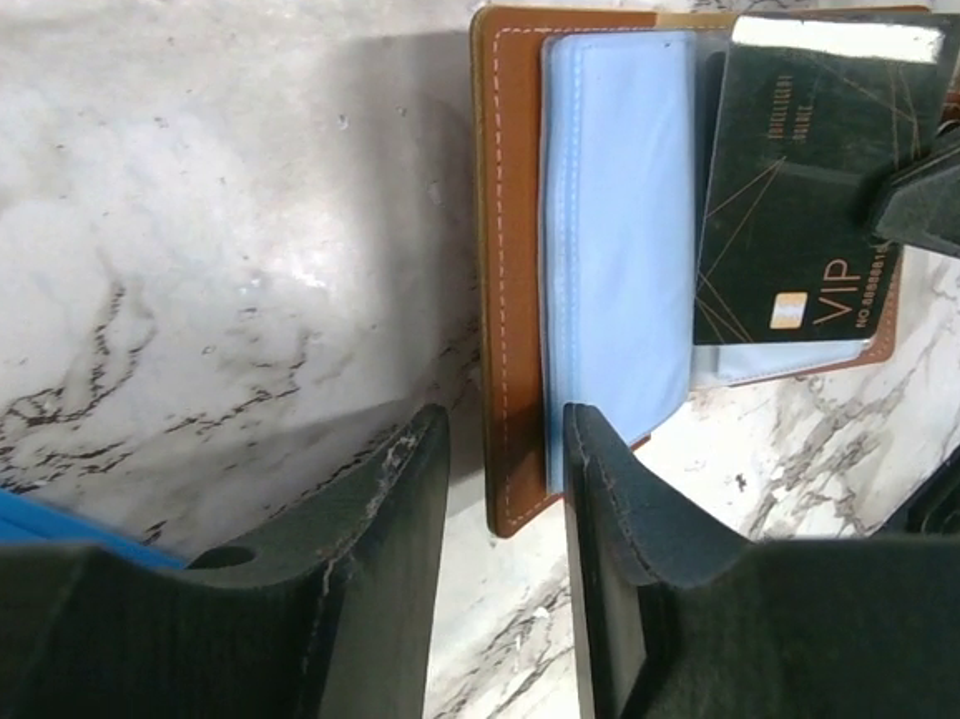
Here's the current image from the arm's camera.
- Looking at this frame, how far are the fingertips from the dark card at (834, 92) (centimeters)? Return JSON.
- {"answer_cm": 10.6}
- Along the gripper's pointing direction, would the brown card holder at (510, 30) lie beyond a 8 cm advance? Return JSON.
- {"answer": false}
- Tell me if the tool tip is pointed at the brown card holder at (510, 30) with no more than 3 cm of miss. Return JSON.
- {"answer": false}
